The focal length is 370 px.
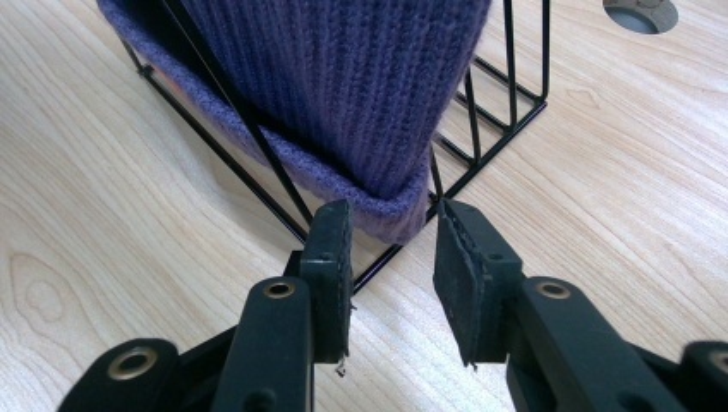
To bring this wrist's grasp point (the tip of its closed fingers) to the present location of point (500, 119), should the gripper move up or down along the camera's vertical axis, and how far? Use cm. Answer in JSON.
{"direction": "up", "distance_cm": 5.6}

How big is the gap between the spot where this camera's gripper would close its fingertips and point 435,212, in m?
0.081

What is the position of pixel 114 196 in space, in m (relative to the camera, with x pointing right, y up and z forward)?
(-0.131, 0.005, 0.195)

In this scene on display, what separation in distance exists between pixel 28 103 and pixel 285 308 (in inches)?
10.05

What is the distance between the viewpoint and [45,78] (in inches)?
9.02

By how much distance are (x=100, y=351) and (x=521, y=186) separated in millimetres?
216

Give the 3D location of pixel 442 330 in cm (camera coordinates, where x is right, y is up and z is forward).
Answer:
(3.5, -5.6, 16.7)

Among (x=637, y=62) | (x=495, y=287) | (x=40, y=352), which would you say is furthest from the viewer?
(x=637, y=62)

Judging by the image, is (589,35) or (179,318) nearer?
(179,318)

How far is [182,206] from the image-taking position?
192 mm

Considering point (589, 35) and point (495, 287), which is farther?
point (589, 35)

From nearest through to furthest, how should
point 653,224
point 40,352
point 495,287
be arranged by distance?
point 495,287
point 40,352
point 653,224

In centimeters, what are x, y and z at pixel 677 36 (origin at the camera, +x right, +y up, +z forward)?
(20.7, 11.1, 24.5)

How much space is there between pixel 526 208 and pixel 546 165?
0.099 ft

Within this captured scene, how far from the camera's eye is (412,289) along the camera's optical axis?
6.88 inches

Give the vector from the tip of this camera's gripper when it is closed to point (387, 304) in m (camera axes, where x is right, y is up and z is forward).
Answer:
(0.002, -0.039, 0.060)

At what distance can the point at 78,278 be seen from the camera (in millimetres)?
177

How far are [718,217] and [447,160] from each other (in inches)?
5.54

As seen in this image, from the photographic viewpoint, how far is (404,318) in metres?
0.169

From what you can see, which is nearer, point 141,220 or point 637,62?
point 141,220

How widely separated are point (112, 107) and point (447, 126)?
19.7 cm

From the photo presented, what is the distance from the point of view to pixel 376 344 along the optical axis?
0.165 m

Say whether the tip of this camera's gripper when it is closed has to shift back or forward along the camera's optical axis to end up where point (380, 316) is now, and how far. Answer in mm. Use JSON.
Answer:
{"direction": "forward", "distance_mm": 57}

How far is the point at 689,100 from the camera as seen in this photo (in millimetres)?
222

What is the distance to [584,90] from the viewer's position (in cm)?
22.6

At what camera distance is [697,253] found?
182 mm

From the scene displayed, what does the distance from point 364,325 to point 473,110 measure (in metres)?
0.117
